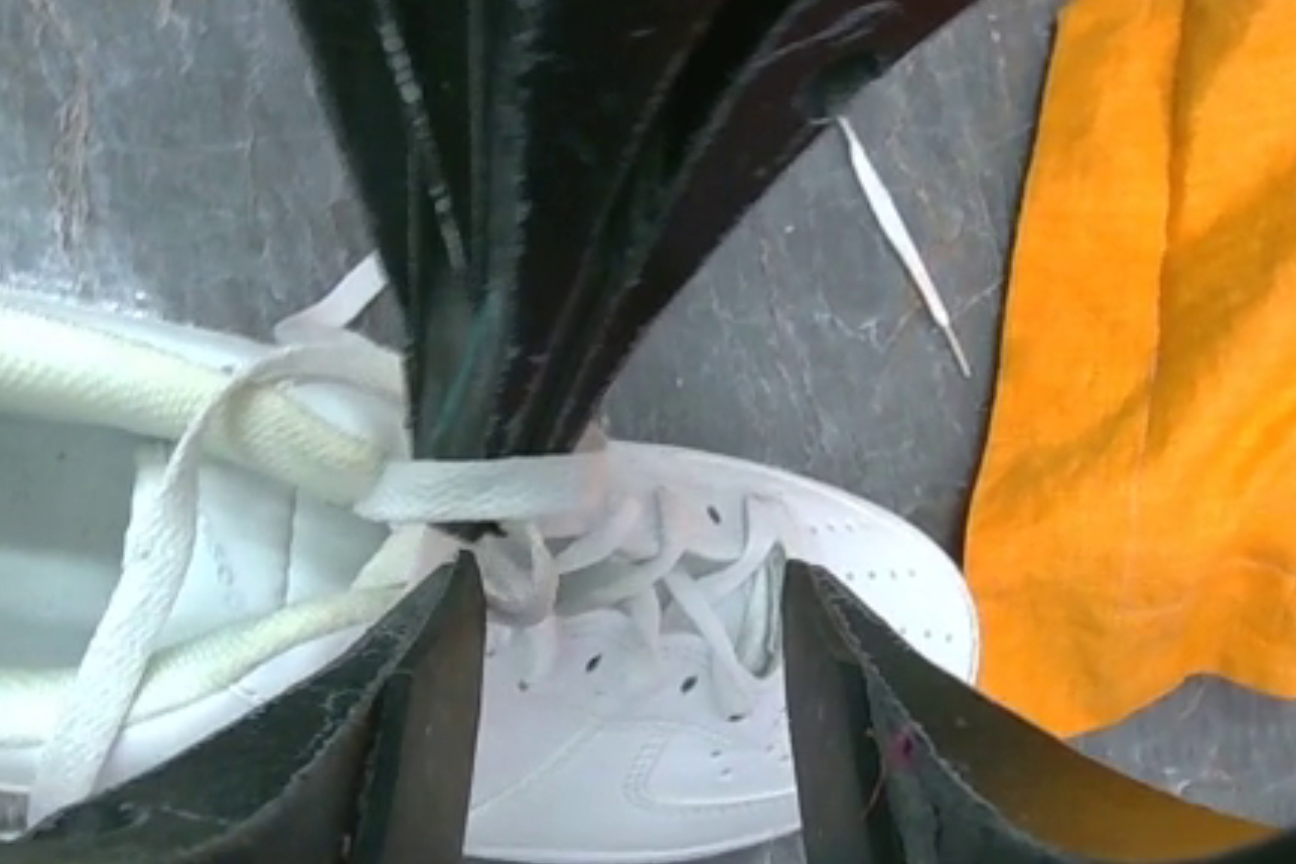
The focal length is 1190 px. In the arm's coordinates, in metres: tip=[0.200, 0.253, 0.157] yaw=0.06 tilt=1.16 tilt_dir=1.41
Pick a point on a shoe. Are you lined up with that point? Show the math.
Shoe: pixel (19, 539)
Going straight down, the gripper lands at: (505, 638)
Error right in the picture ~ -0.074 m
Error up in the picture ~ 0.022 m
Picture right, in the arm's axes = (cos(yaw), sin(yaw)) = (cos(0.06), sin(0.06)) = (0.998, 0.060)
Picture up, in the arm's axes = (-sin(yaw), cos(yaw)) = (-0.060, 0.998)
Move = error right * picture right + error up * picture up = -0.074 * (0.998, 0.060) + 0.022 * (-0.060, 0.998) = (-0.075, 0.018) m
Goal = tip + move = (0.200, 0.253) + (-0.075, 0.018) = (0.125, 0.271) m
Distance to move = sqrt((-0.075)**2 + 0.018**2) = 0.077 m
Lined up (within 0.02 m)? 0.077 >= 0.02, so no
